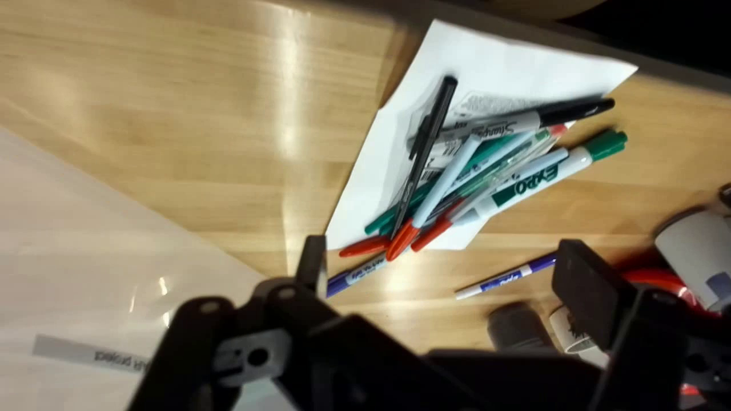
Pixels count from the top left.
Give me the range from the camera to pixel 688,122. (Unit: inches) Answer in a sentence. -> In camera coordinates, pixel 688,122 has a depth of 13.5 in.
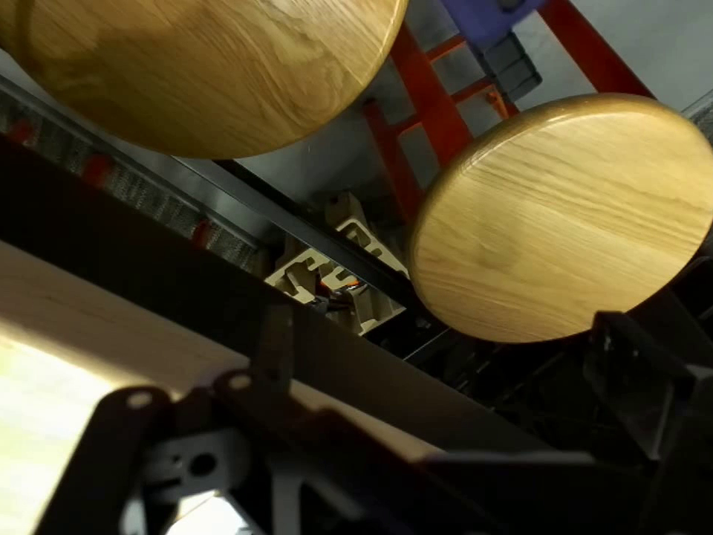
Give me the range from the camera to the round stool at 564,222. (Unit: inches) Answer in a sentence. -> In camera coordinates, the round stool at 564,222 has a depth of 22.4 in.
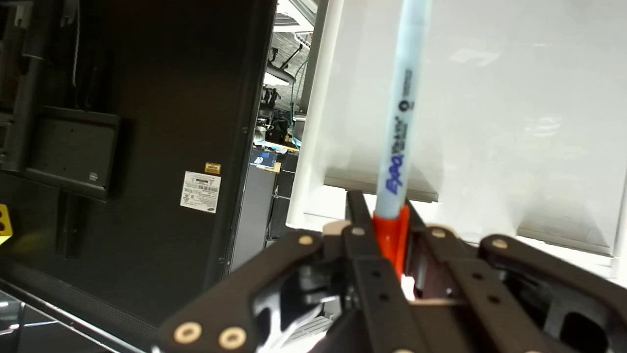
Give me the range from the camera to the tall pale cabinet at 480,97. (Unit: inches) Answer in a sentence. -> In camera coordinates, the tall pale cabinet at 480,97 has a depth of 39.1 in.
